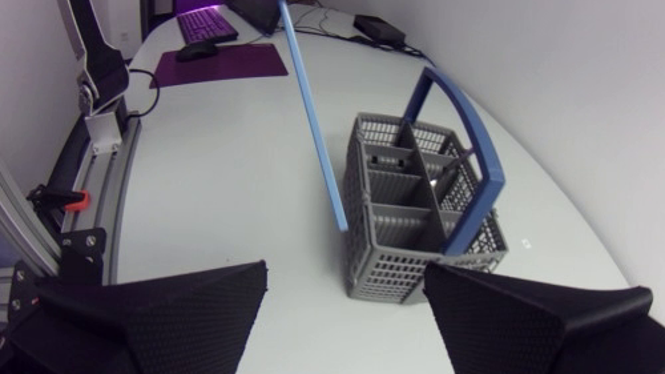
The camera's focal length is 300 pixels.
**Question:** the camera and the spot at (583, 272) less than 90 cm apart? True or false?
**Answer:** True

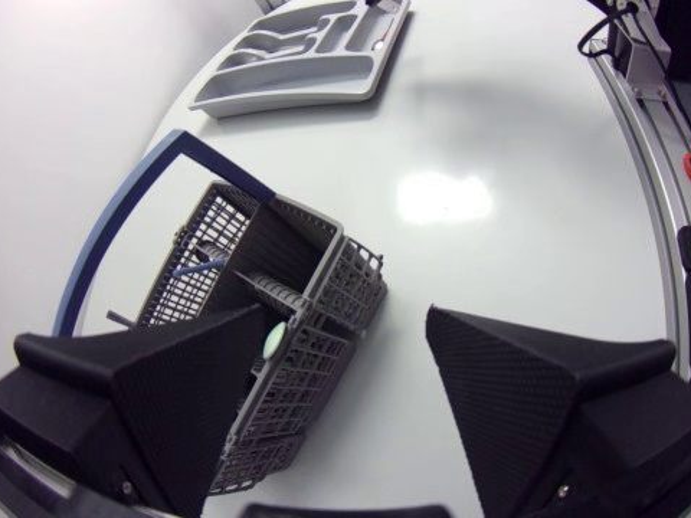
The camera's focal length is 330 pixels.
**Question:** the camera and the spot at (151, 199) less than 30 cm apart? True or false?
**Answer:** False

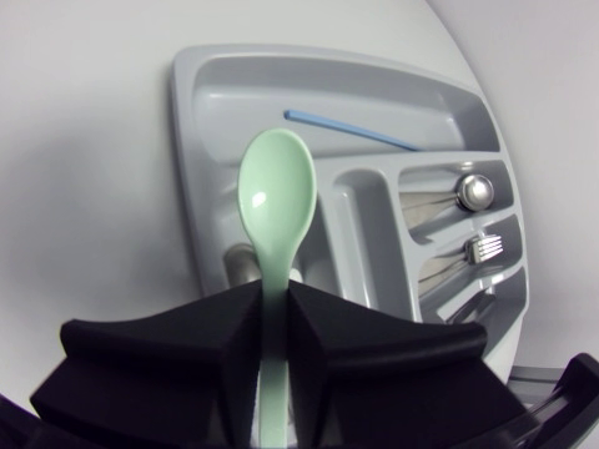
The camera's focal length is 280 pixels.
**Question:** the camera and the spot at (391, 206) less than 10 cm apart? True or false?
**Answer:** False

